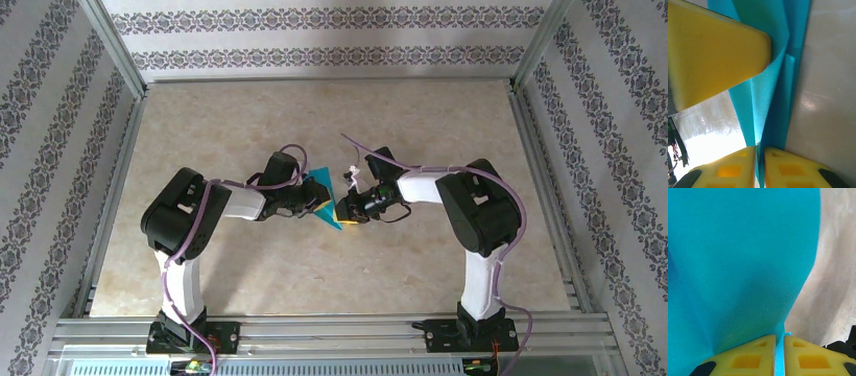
Question: Say the depth of the paper @ <727, 255>.
Answer: In camera coordinates, the paper @ <727, 255> has a depth of 65 mm.

Question: Between the paper @ <727, 255> and the point at <737, 204>, what's the distance?
Answer: The segment joining the paper @ <727, 255> and the point at <737, 204> has a length of 18 mm.

Question: If I'm looking through this camera, how far away is the point at <737, 204>?
Answer: The depth of the point at <737, 204> is 61 mm.

Question: Find the distance between the point at <841, 248> and the point at <741, 361>.
Answer: Taking depth into account, the point at <841, 248> and the point at <741, 361> are 133 mm apart.

Question: How far into the scene is the point at <741, 361>, counting from the camera?
Answer: The scene depth at the point at <741, 361> is 72 mm.

Question: The point at <839, 300> farther than the point at <826, 295> by?
Answer: The front-to-back separation from the point at <826, 295> back to the point at <839, 300> is 34 mm.

Question: What's the z-distance of the point at <841, 248> from the camera?
Answer: The picture puts the point at <841, 248> at a depth of 156 mm.

